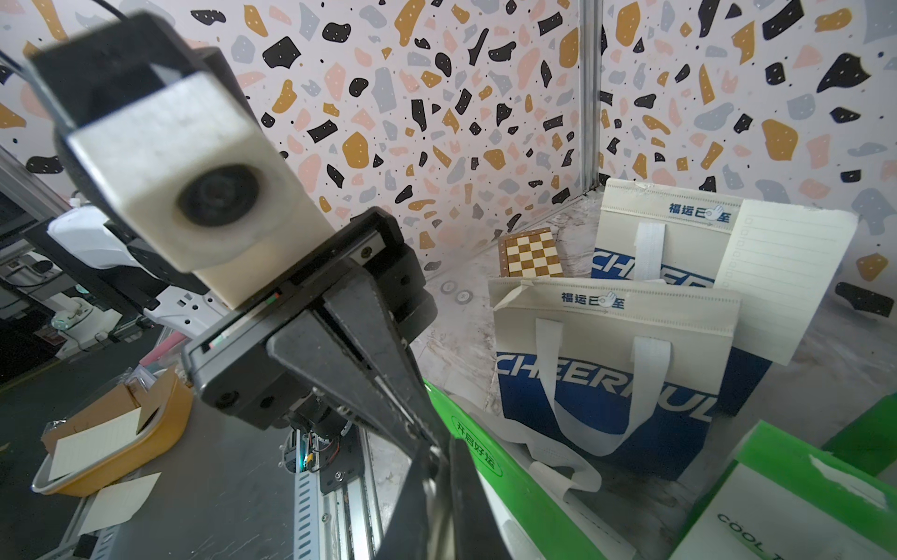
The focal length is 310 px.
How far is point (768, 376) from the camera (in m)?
0.418
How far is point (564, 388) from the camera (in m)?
0.339
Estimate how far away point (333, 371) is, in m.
0.107
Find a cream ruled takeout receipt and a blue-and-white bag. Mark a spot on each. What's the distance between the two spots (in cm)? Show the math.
Cream ruled takeout receipt: at (786, 248), depth ≈ 27.2 cm
Blue-and-white bag: at (633, 343), depth ≈ 27.7 cm
Difference across the image ≈ 15.2 cm
Depth difference = 27.7 - 27.2 = 0.5 cm
Total distance = √(difference across the image² + depth difference²) = √(15.2² + 0.5²) = 15.2 cm
